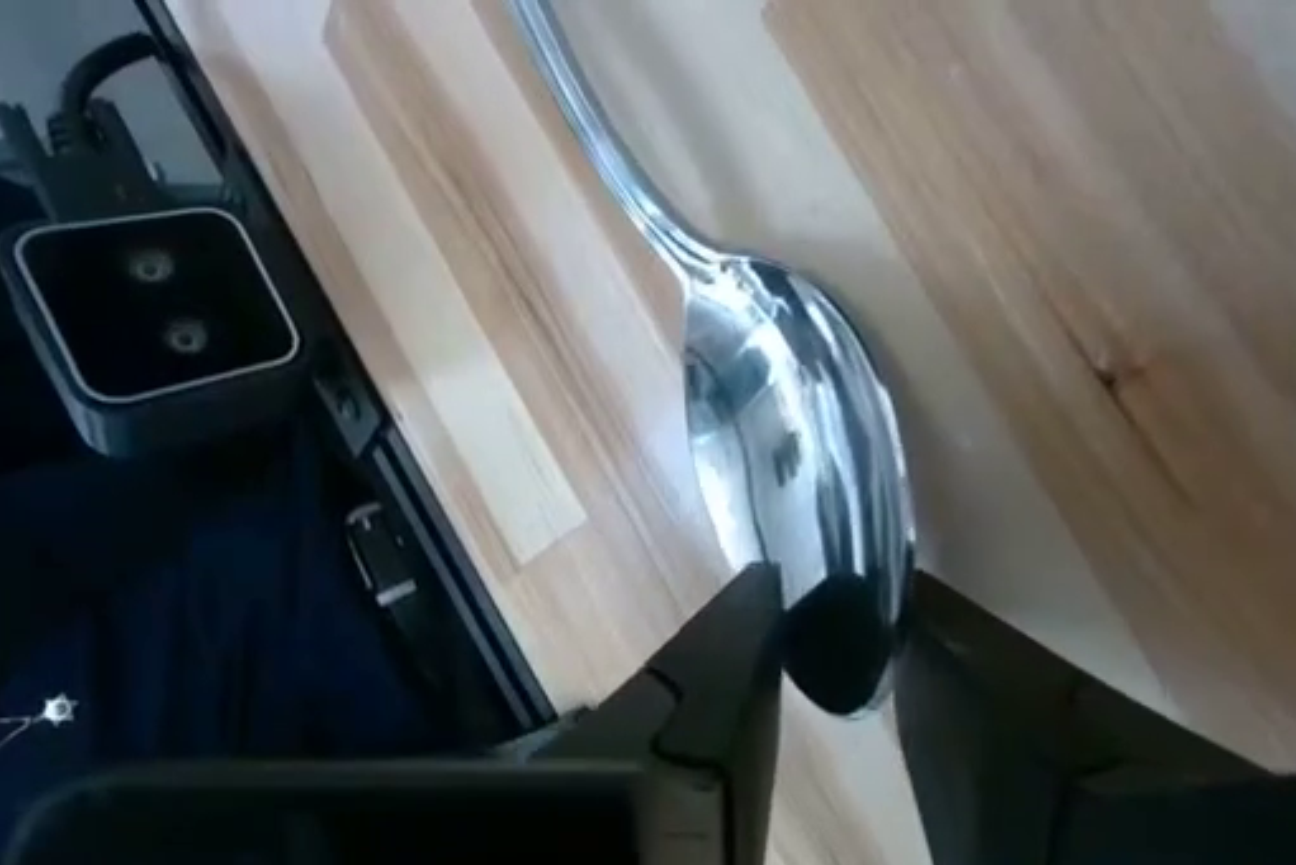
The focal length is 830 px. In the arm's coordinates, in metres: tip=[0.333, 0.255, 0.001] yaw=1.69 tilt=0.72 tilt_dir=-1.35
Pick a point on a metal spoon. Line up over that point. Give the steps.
Metal spoon: pixel (792, 417)
Going straight down, the gripper lands at: (841, 600)
Offset right in the picture ≈ -0.006 m
Offset up in the picture ≈ 0.026 m
Picture right, in the arm's axes = (cos(yaw), sin(yaw)) = (cos(1.69), sin(1.69)) = (-0.119, 0.993)
Picture up, in the arm's axes = (-sin(yaw), cos(yaw)) = (-0.993, -0.119)
Move = offset right × picture right + offset up × picture up = -0.006 × (-0.119, 0.993) + 0.026 × (-0.993, -0.119) = (-0.025, -0.009) m
New position = tip + move = (0.333, 0.255) + (-0.025, -0.009) = (0.308, 0.246) m
Distance to move = √((-0.025)² + (-0.009)²) = 0.027 m
Lined up to begin with (within 0.02 m)? 0.027 ≥ 0.02, so no
